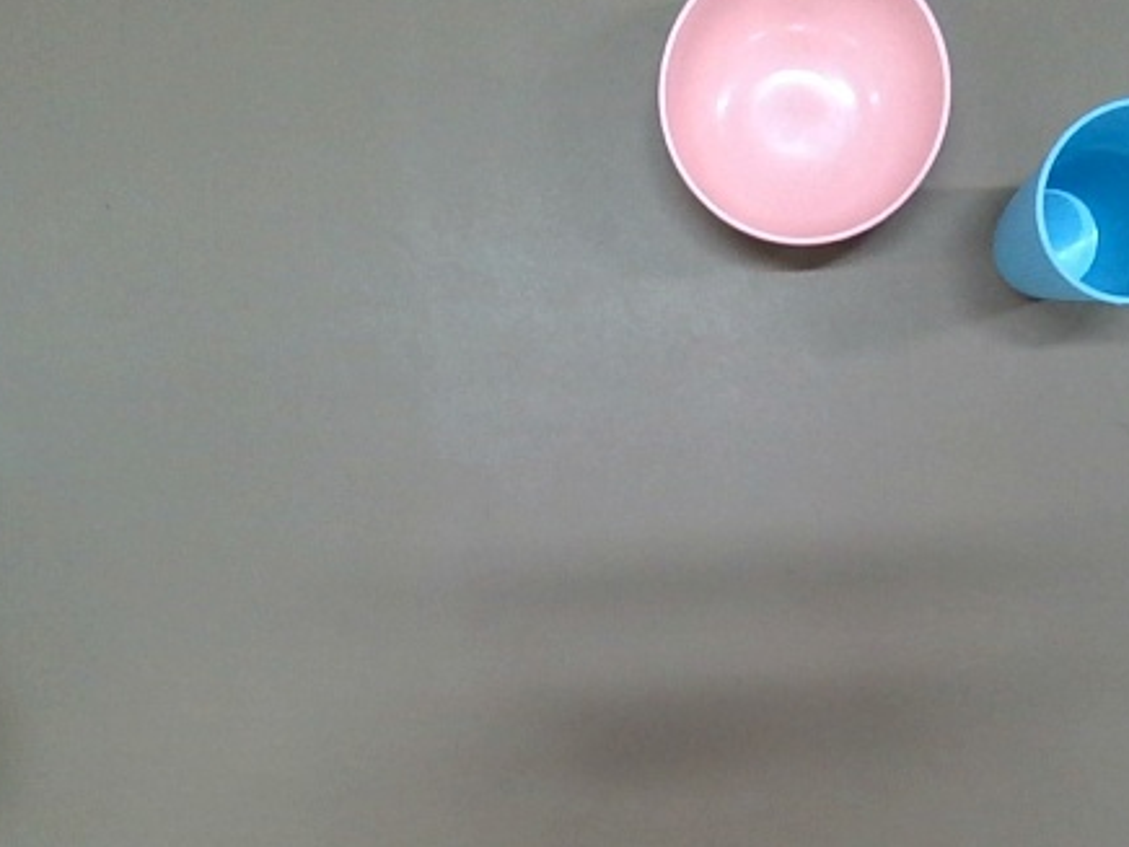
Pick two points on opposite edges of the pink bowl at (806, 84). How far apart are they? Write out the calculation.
True size ≈ 13.4 cm
Edges: (661, 91), (949, 91)
Size in the image = 949 − 661 = 288 px
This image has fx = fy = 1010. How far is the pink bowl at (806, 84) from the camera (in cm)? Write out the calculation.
Distance = focal length × true size ÷ size in the image = 1010 × 13.4 ÷ 288 = 47.0 cm
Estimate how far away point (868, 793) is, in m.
0.566
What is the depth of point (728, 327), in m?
0.529
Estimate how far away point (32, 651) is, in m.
0.558
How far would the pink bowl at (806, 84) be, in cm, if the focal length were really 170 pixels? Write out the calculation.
Distance = focal length × true size ÷ size in the image = 170 × 13.4 ÷ 288 = 7.9 cm
